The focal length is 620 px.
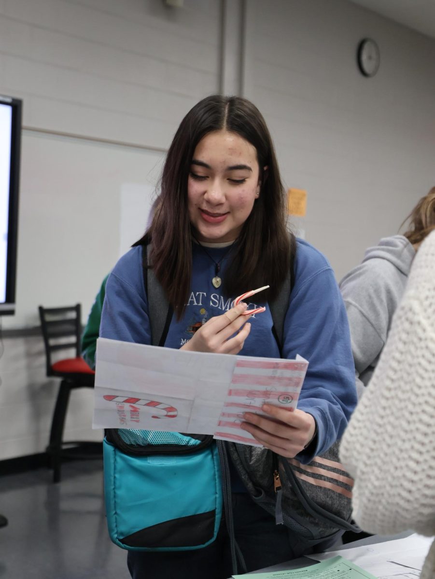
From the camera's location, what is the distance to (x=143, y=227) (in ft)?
14.1

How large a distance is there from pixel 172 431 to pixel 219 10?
4205 mm

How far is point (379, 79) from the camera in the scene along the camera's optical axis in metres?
5.75

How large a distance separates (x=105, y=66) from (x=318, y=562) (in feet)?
11.9

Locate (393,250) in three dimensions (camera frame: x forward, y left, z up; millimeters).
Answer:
(1650, -471, 104)

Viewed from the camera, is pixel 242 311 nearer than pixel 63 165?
Yes

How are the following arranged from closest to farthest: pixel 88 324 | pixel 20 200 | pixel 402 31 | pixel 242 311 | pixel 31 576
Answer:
pixel 242 311 < pixel 88 324 < pixel 31 576 < pixel 20 200 < pixel 402 31

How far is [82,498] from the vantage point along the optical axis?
3502 mm

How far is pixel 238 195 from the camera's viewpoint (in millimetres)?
1240

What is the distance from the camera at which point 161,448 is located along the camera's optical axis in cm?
118

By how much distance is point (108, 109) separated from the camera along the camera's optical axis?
4.07 metres

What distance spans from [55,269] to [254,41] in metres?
2.38

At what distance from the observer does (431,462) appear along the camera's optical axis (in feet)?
1.64

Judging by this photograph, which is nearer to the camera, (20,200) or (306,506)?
(306,506)

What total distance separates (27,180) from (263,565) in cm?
308

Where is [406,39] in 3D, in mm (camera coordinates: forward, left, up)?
(5914, -1810, 2400)

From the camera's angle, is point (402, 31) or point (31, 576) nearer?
point (31, 576)

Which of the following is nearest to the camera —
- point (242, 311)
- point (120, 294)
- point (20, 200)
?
point (242, 311)

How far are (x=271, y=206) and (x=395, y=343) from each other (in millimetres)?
841

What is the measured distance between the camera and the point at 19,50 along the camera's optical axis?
12.0 ft

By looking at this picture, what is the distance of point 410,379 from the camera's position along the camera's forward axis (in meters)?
0.51

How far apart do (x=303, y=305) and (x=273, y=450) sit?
29 cm

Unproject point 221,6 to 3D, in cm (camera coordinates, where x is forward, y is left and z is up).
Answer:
(460, -3, 211)
